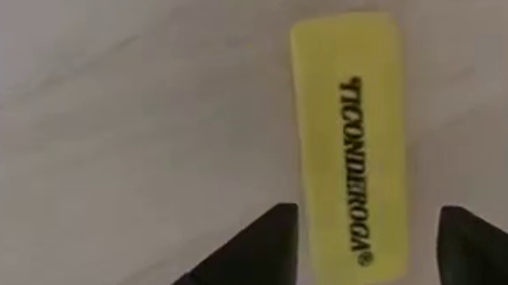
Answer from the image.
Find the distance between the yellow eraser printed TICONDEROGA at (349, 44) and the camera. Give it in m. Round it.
0.12 m
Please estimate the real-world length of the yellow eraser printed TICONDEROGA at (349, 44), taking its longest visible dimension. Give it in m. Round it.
0.06 m
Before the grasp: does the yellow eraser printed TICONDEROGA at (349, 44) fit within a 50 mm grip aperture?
Yes
